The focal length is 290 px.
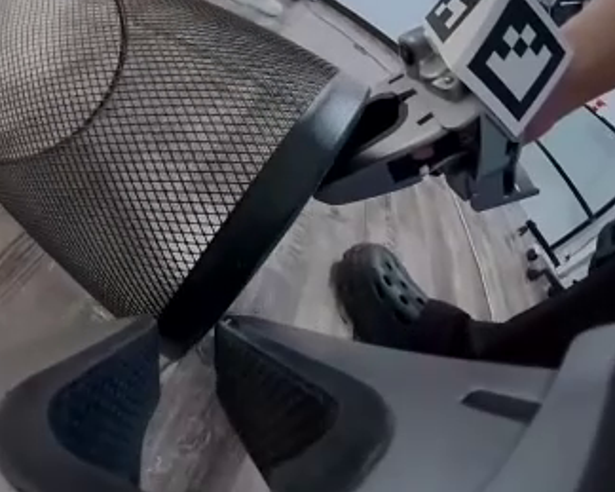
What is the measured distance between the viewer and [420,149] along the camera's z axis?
0.611ft

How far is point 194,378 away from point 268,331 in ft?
0.679

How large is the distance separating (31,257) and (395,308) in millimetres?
423

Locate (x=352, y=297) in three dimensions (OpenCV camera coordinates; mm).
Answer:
(62, 71, 426)

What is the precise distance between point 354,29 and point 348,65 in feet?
5.040

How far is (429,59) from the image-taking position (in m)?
0.180

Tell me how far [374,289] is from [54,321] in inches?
14.70

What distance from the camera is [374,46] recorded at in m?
2.300

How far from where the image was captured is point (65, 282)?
206 millimetres

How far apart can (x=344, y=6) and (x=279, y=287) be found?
11.404 ft

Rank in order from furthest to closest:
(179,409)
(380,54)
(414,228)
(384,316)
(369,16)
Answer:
(369,16) → (380,54) → (414,228) → (384,316) → (179,409)

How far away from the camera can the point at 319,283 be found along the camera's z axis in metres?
0.431

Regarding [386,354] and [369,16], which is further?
[369,16]

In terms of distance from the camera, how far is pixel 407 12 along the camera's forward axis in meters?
2.610

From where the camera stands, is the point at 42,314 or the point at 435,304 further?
the point at 435,304

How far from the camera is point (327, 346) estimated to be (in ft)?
0.313

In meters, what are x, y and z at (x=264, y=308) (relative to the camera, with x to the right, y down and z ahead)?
(-0.048, 0.076, 0.353)

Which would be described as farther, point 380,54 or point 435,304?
point 380,54

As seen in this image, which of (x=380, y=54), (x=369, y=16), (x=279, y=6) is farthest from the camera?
(x=369, y=16)

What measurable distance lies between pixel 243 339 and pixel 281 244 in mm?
321

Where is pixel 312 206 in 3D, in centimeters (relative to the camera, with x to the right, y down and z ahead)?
(0.9, -6.7, 50.5)

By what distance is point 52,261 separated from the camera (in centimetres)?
20.2

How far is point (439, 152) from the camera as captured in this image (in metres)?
0.196
